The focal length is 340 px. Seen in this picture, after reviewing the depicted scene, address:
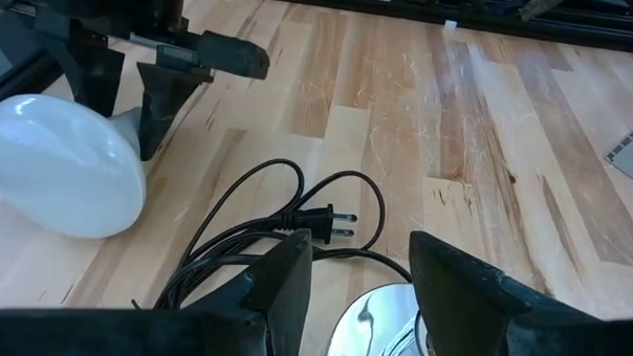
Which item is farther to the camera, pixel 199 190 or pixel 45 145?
pixel 199 190

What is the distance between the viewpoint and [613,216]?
27.6 centimetres

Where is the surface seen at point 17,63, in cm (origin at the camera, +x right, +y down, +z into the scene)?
(-28.5, -10.9, 32.4)

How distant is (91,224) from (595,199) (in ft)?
1.272

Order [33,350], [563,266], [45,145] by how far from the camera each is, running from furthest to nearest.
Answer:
[563,266] → [45,145] → [33,350]

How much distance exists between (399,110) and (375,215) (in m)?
0.137

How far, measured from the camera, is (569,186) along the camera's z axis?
0.294 metres

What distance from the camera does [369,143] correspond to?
0.311 metres

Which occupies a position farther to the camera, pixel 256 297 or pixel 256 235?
pixel 256 235

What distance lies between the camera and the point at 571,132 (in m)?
0.344

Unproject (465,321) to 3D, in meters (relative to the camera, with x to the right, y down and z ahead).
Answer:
(0.030, 0.029, 0.066)

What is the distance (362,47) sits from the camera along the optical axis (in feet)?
1.399

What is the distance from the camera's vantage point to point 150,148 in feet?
0.817

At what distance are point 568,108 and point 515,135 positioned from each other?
0.096 metres

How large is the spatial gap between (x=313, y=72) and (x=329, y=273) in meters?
0.239

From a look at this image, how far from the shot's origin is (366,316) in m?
0.199

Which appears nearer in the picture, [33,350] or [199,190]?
[33,350]

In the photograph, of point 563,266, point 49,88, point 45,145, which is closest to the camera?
point 45,145

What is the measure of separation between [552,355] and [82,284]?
0.803ft

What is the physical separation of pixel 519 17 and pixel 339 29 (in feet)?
0.829

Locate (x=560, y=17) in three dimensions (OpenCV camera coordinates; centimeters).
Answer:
(35.1, -23.2, 48.6)

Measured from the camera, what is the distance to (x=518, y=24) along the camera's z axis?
471 mm

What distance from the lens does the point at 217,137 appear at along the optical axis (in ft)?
0.991
